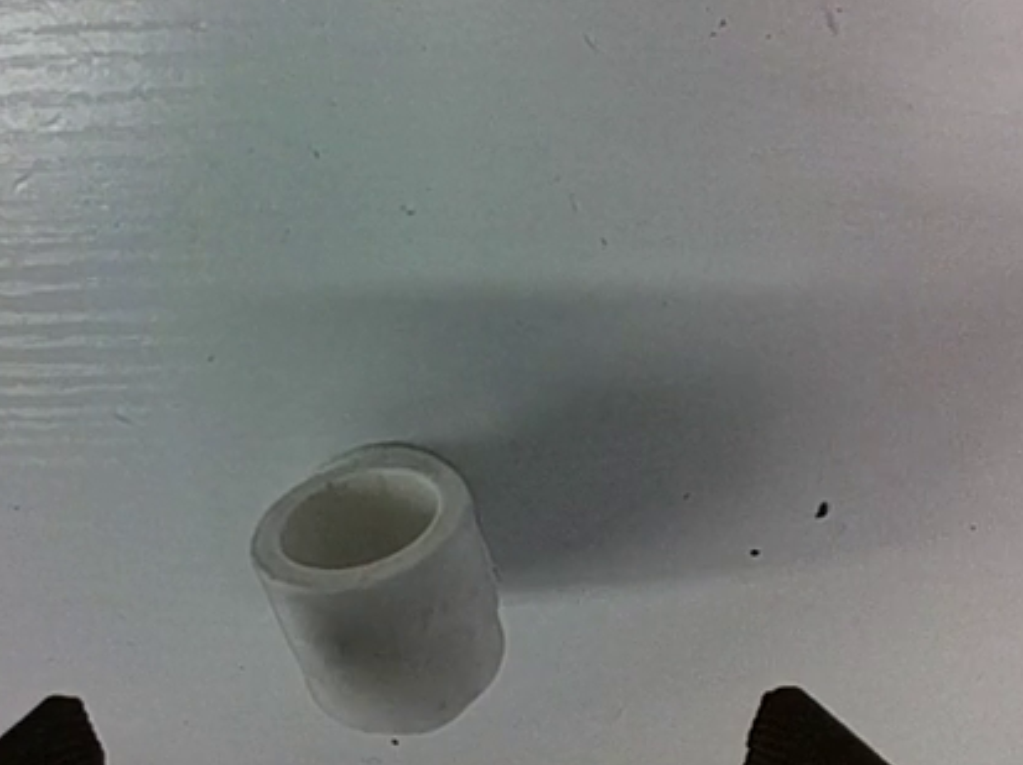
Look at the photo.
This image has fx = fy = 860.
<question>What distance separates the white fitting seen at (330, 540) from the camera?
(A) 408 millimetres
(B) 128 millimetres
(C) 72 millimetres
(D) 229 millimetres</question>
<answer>(B) 128 millimetres</answer>
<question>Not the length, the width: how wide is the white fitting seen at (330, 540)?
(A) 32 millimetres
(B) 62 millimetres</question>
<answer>(A) 32 millimetres</answer>
